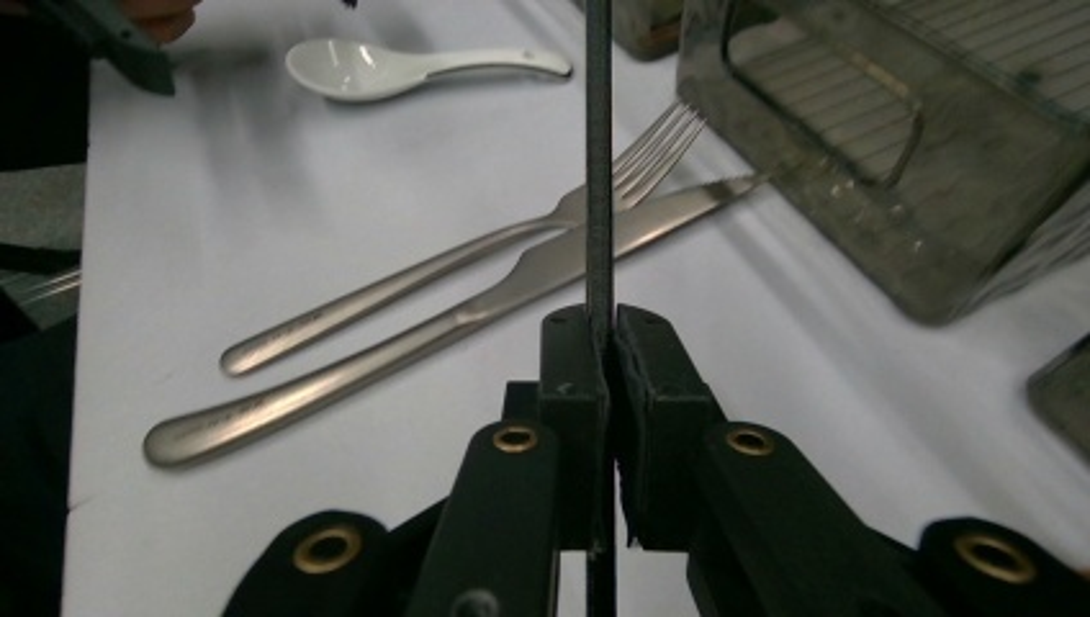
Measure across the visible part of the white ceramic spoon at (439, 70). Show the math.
True span ≈ 13.4 cm
Edges: (289, 70), (571, 70)
Span in pixels = 571 - 289 = 282 px
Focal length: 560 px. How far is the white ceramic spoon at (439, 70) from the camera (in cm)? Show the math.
Distance from the camera = focal length · true span / span in pixels = 560 · 13.4 / 282 = 26.6 cm
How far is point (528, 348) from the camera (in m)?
0.19
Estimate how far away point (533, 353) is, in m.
0.18
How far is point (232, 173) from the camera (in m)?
0.26
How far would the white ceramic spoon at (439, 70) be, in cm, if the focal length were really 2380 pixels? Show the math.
Distance from the camera = focal length · true span / span in pixels = 2380 · 13.4 / 282 = 113.1 cm
